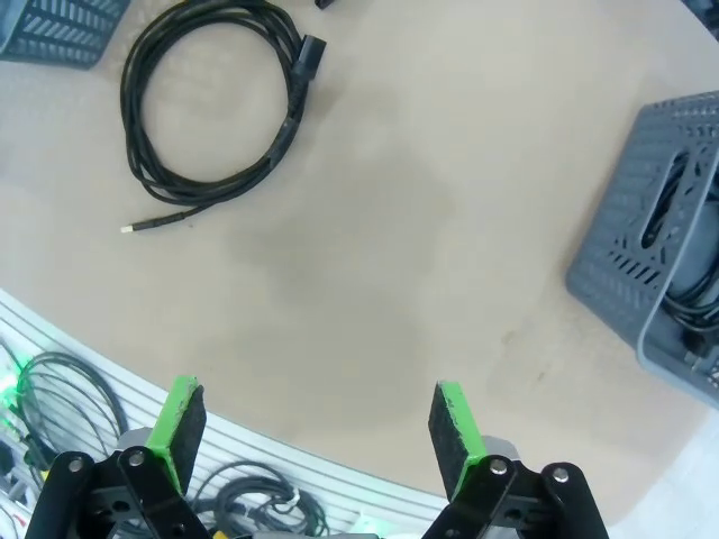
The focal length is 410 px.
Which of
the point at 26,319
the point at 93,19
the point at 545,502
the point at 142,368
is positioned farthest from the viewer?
the point at 26,319

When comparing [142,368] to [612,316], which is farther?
[142,368]

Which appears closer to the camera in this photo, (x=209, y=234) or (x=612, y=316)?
(x=612, y=316)

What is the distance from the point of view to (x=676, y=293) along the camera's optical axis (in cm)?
33.3

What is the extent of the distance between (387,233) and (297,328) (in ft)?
0.36

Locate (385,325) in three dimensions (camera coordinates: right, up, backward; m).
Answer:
(0.022, -0.037, -0.339)

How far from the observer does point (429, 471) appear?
38.8 cm

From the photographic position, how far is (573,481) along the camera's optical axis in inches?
3.32

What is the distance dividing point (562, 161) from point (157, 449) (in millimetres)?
336

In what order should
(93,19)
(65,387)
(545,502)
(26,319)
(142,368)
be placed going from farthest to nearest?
1. (65,387)
2. (26,319)
3. (142,368)
4. (93,19)
5. (545,502)

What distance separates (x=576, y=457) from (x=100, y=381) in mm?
652

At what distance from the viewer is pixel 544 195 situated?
1.014ft

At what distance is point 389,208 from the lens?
312mm

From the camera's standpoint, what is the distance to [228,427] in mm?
538

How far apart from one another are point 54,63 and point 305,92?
22.0 cm

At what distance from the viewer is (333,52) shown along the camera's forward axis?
0.28 metres

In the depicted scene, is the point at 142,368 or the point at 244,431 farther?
the point at 244,431

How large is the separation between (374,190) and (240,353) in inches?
7.08

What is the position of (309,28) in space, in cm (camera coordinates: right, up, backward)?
(-3.8, 19.2, -27.0)

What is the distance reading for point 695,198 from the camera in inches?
7.54

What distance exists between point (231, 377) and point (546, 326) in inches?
11.36

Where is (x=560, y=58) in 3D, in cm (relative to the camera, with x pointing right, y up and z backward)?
(16.6, 18.3, -27.5)

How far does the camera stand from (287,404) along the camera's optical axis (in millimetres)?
362
